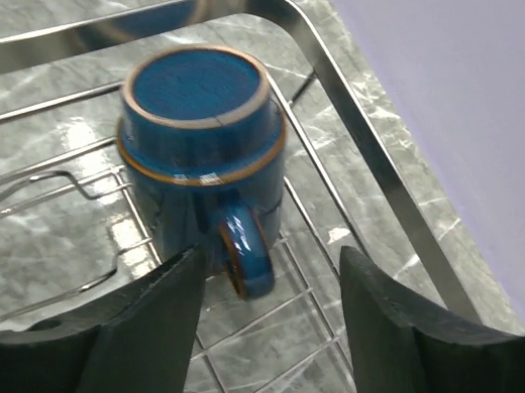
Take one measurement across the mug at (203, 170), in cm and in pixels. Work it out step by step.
Actual size: about 5.7 cm
Edge pixels: (127, 167), (283, 175)
Size in pixels = sqrt((283 - 127)^2 + (175 - 167)^2) = 156 px
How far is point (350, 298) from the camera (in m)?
0.125
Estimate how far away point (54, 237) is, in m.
0.206
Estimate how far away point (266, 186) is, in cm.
14.8
